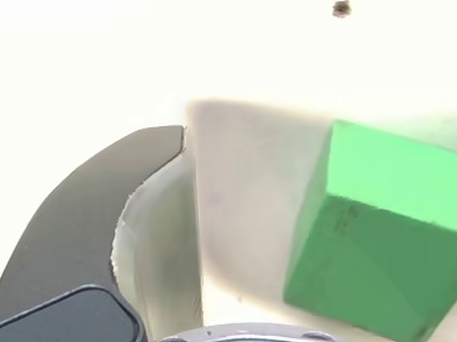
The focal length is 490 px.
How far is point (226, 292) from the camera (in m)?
0.198
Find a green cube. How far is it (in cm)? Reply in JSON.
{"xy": [396, 232], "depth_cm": 11.6}
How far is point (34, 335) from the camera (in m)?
0.070
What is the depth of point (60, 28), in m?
0.160
